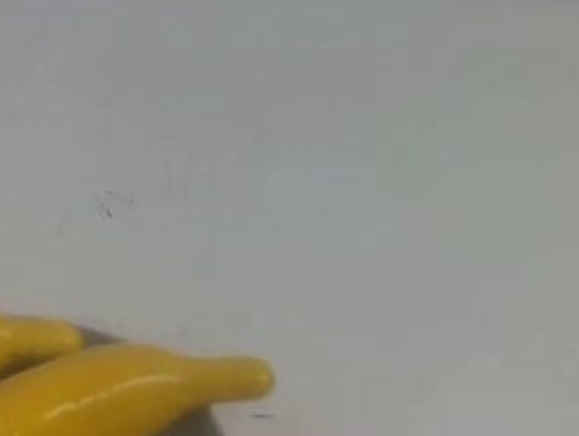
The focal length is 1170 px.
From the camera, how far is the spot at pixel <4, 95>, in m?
Looking through the camera, the spot at pixel <4, 95> is about 0.623 m away.
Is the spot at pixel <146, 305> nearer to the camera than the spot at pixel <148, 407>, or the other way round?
Of the spot at pixel <148, 407> and the spot at pixel <146, 305>, the lower depth value goes to the spot at pixel <148, 407>.
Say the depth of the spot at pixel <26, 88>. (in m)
The image puts the spot at pixel <26, 88> at a depth of 0.630 m.
